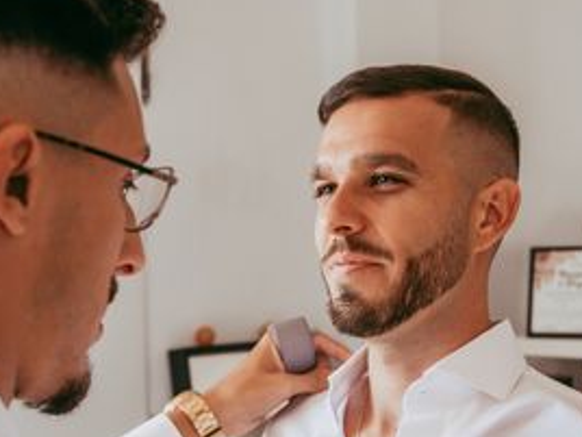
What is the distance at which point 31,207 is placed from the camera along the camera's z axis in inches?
30.9

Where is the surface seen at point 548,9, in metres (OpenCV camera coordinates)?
(0.89, -0.71, 3.51)

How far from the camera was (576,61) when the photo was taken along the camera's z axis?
342cm

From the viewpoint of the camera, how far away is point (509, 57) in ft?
11.5

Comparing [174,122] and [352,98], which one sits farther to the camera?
[174,122]

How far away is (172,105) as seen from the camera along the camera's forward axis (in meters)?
2.59

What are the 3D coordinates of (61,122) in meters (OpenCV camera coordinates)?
(-0.19, -0.08, 0.81)

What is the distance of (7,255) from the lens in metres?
0.78

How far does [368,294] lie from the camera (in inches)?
57.1

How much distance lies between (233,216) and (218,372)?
437 millimetres

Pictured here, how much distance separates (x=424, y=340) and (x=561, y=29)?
7.39 feet

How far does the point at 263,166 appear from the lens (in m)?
2.80

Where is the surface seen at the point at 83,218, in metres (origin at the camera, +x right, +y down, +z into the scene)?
(-0.17, 0.00, 0.82)

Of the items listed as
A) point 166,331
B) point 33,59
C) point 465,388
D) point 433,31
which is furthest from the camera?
point 433,31

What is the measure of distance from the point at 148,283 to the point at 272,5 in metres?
0.90

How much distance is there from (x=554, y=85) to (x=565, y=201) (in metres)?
0.40

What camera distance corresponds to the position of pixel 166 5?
2.59 meters

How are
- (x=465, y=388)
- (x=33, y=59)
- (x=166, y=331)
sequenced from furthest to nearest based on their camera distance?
(x=166, y=331), (x=465, y=388), (x=33, y=59)

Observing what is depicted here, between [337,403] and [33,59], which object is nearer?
[33,59]

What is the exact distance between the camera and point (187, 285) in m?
2.59

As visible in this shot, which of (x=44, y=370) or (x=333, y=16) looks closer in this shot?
(x=44, y=370)

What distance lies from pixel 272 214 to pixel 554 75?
4.12 feet

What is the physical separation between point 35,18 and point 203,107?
1.86 m
